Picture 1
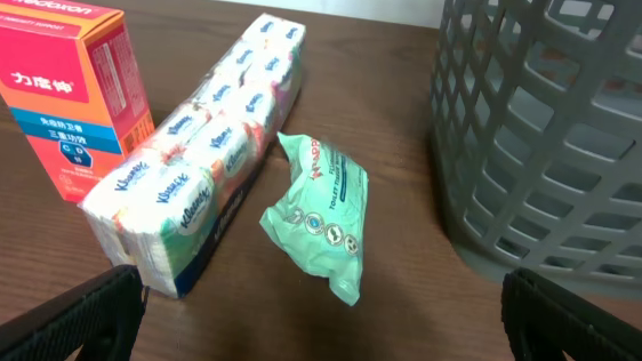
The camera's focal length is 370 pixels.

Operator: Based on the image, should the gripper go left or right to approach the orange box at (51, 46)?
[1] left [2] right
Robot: [1] left
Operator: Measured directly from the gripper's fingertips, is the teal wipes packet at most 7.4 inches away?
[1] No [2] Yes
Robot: [2] Yes
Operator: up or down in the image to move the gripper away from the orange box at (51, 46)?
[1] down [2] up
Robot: [1] down
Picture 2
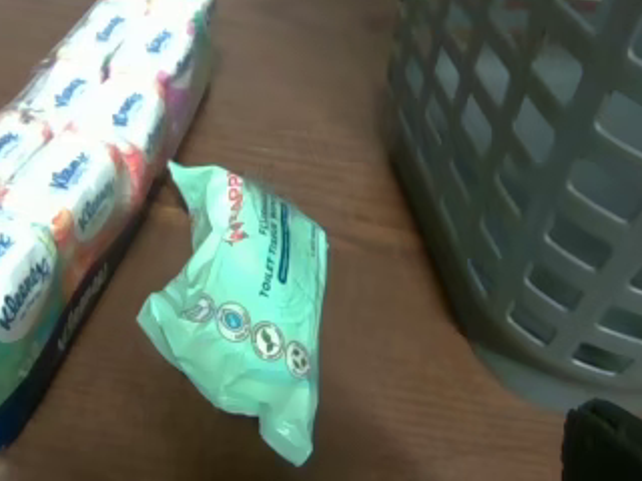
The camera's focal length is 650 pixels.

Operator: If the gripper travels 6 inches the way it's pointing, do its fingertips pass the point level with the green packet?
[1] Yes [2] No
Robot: [1] Yes
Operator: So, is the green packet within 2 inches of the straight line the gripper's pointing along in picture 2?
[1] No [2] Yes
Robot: [1] No
